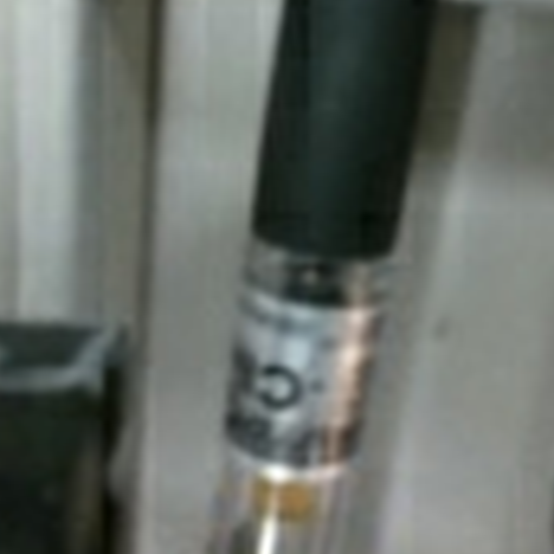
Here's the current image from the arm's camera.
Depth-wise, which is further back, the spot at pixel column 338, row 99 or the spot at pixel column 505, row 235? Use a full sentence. Given the spot at pixel column 338, row 99 and the spot at pixel column 505, row 235, the farther one from the lens is the spot at pixel column 505, row 235.
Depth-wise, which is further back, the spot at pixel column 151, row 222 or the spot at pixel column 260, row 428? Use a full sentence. Given the spot at pixel column 151, row 222 and the spot at pixel column 260, row 428, the farther one from the lens is the spot at pixel column 151, row 222.
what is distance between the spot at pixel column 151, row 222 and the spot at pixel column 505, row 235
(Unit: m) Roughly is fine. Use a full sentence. The spot at pixel column 151, row 222 and the spot at pixel column 505, row 235 are 0.04 metres apart.
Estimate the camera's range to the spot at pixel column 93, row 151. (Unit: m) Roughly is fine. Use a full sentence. As far as I can tell, the spot at pixel column 93, row 151 is 0.09 metres from the camera.
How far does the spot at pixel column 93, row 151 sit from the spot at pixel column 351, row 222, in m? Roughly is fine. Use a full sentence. The spot at pixel column 351, row 222 and the spot at pixel column 93, row 151 are 0.03 metres apart.
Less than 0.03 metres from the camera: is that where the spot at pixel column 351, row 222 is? No.
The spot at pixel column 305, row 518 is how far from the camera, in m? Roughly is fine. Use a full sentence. The camera is separated from the spot at pixel column 305, row 518 by 0.08 metres.
